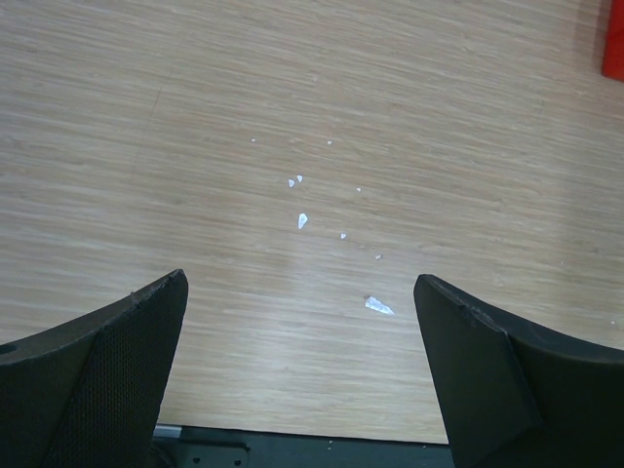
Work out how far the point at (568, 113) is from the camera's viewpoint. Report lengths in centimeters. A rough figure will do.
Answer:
47 centimeters.
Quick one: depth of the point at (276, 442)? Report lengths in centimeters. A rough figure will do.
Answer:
39 centimeters, roughly.
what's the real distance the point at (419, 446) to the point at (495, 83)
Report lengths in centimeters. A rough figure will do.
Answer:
Somewhere around 43 centimeters.
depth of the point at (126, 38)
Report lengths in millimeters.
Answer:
That's 381 millimeters.
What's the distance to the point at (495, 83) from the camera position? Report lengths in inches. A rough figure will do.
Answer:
18 inches from the camera.
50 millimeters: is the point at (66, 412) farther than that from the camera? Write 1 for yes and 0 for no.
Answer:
1
